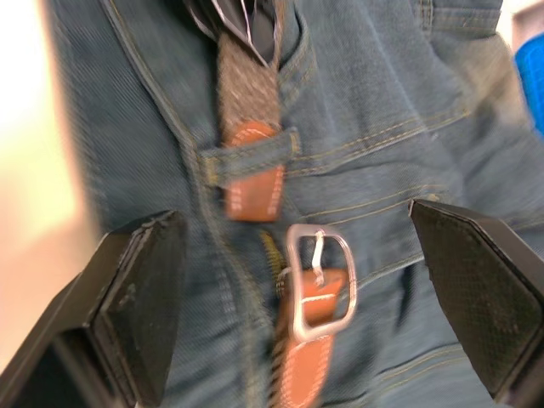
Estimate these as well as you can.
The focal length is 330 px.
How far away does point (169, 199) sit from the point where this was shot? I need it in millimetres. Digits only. 115
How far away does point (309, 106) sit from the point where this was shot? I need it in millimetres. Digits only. 152
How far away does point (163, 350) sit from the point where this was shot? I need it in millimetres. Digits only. 74
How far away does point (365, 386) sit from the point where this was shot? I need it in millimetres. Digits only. 154
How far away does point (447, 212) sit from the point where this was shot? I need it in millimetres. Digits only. 84
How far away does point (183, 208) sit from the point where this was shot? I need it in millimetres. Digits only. 117
